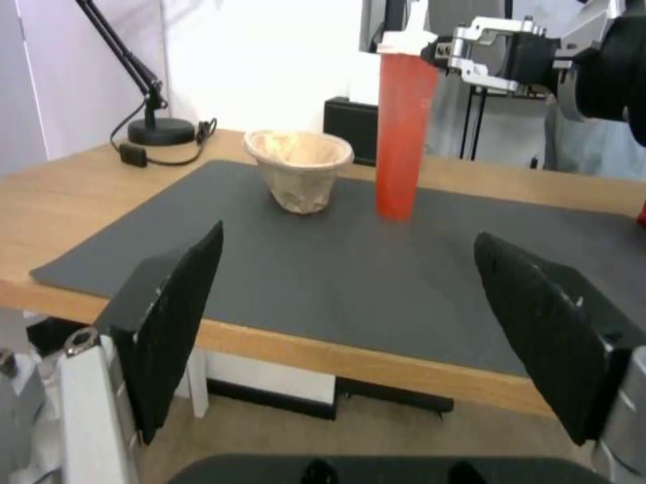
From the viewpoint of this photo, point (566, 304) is 3.5 in away.
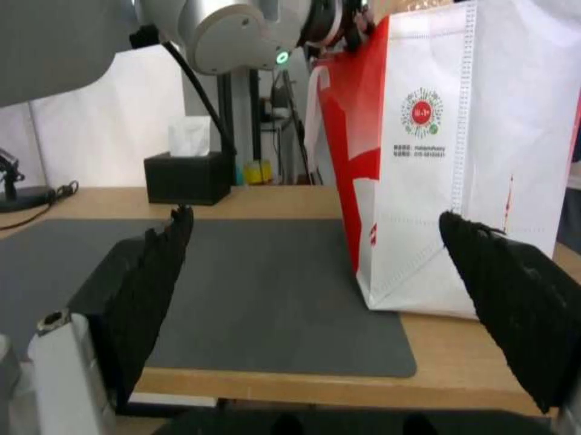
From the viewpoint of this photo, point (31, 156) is 38.8 in away.
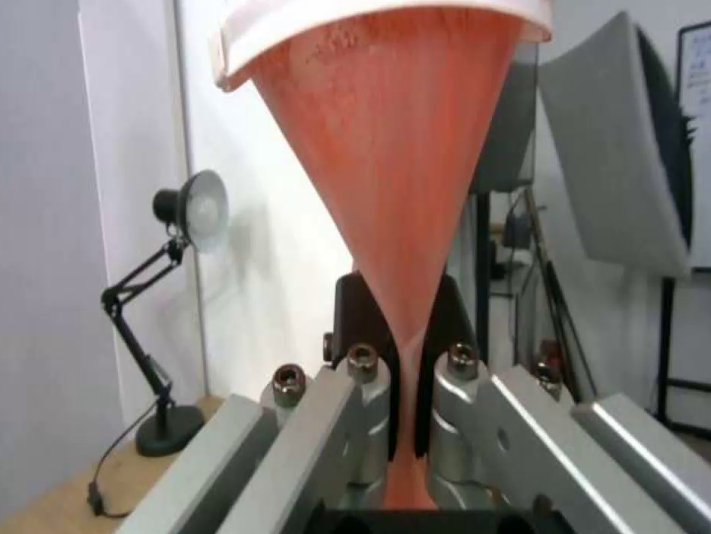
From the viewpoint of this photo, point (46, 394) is 40.6 in away.
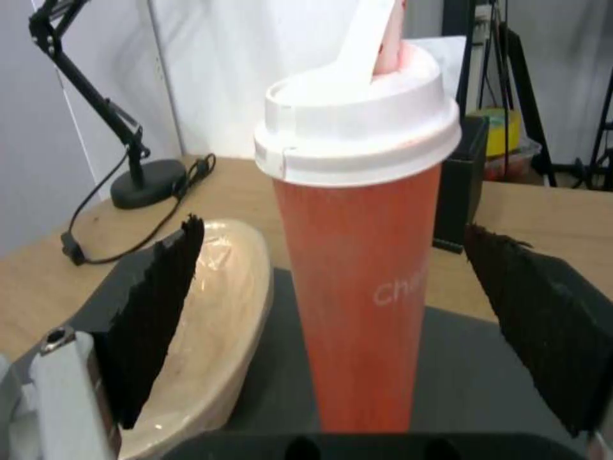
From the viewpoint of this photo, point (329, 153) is 4.1 in away.
